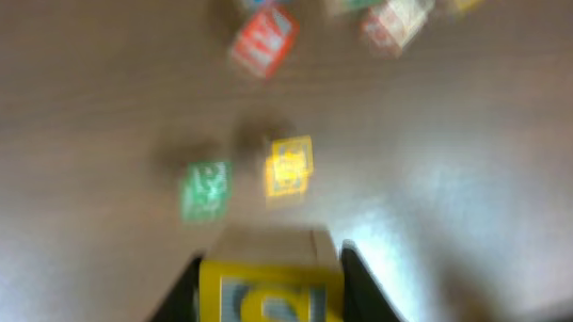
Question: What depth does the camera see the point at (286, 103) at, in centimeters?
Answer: roughly 28 centimeters

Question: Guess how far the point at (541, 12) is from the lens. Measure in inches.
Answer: roughly 13 inches

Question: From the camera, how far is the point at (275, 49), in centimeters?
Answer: roughly 24 centimeters

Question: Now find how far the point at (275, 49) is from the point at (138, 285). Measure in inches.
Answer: roughly 9 inches

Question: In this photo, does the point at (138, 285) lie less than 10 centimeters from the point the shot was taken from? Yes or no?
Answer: no

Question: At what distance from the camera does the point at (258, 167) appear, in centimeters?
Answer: roughly 28 centimeters

